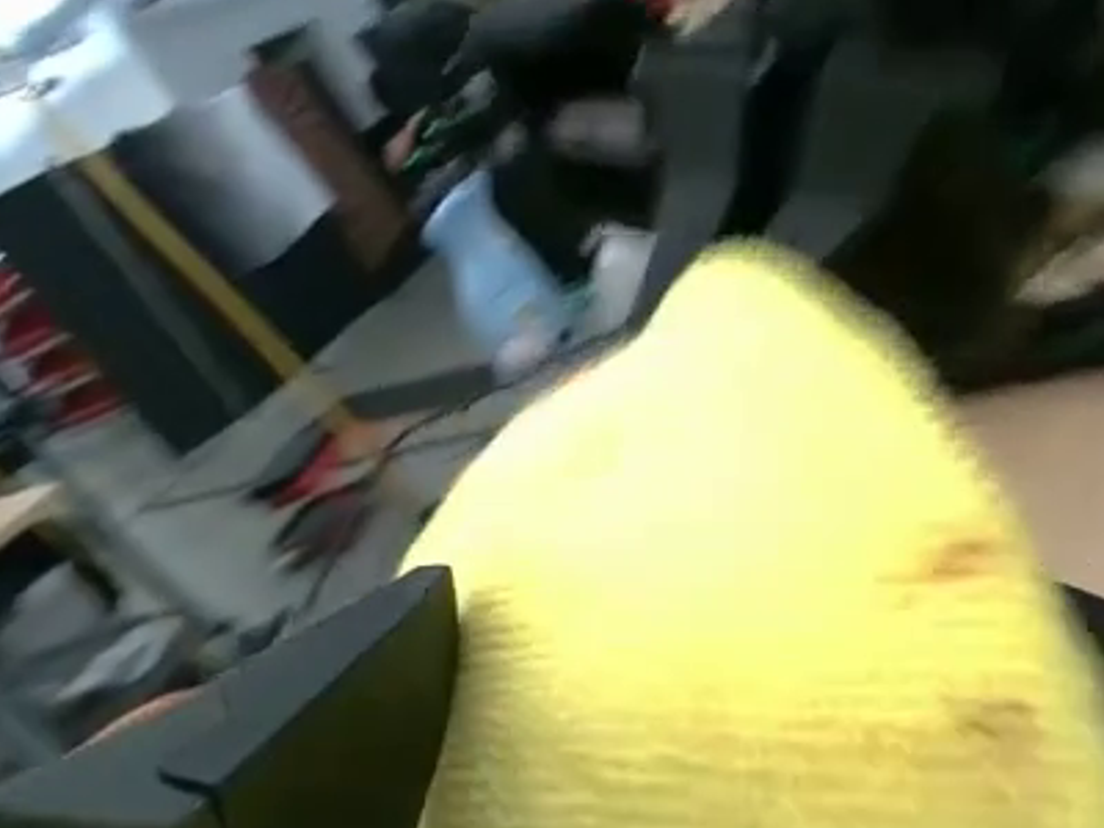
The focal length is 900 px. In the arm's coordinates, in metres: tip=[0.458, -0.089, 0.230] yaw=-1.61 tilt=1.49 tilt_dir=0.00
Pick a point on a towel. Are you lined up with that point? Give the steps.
Towel: pixel (785, 636)
Spot straight below the gripper: (735, 609)
Error right in the image ~ 0.008 m
Error up in the image ~ -0.021 m
Image right, in the arm's axes = (cos(yaw), sin(yaw)) = (cos(-1.61), sin(-1.61)) = (-0.039, -0.999)
Image up, in the arm's axes = (-sin(yaw), cos(yaw)) = (0.999, -0.039)
Move = error right * image right + error up * image up = 0.008 * (-0.039, -0.999) + (-0.021) * (0.999, -0.039) = (-0.021, -0.007) m
Target = tip + move = (0.458, -0.089) + (-0.021, -0.007) = (0.437, -0.096) m
Distance to move = sqrt((-0.021)**2 + (-0.007)**2) = 0.022 m
Lined up (within 0.02 m)? 0.022 >= 0.02, so no
